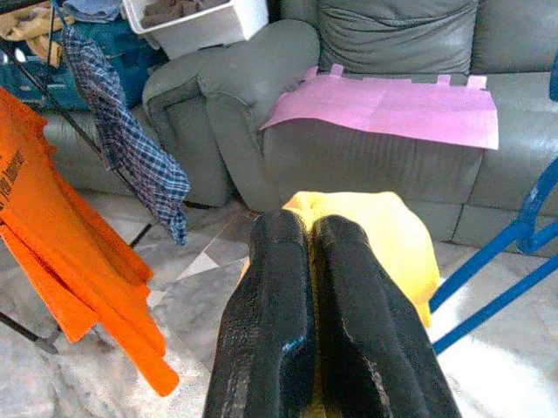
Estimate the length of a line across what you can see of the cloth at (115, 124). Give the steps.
Real size ≈ 40.6 cm
Edges: (64, 50), (186, 228)
Apparent size = √((186 − 64)² + (228 − 50)²) = 216 px
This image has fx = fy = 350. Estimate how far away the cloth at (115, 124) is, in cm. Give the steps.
Depth = focal length × real size ÷ apparent size = 350 × 40.6 ÷ 216 = 65.8 cm
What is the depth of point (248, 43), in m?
1.066
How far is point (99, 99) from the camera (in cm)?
66.1
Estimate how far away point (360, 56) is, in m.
1.180
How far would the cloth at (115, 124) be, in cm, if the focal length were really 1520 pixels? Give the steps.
Depth = focal length × real size ÷ apparent size = 1520 × 40.6 ÷ 216 = 285.7 cm
